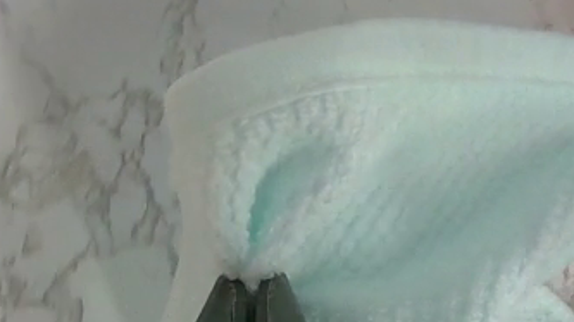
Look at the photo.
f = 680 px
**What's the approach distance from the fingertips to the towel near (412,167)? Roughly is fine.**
3 centimetres

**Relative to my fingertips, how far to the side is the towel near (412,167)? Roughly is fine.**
4 centimetres right

